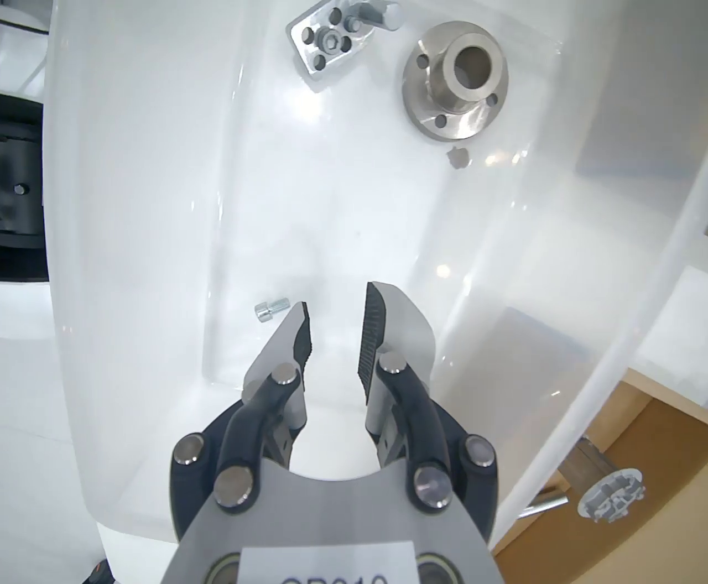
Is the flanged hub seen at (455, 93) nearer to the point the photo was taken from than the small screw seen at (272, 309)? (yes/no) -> Yes.
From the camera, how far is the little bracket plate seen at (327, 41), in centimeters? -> 12.2 cm.
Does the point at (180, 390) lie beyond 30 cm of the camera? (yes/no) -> No.
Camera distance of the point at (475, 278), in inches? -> 7.1 in.
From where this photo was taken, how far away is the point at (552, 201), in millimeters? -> 164 mm.
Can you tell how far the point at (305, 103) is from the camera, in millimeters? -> 141 mm.
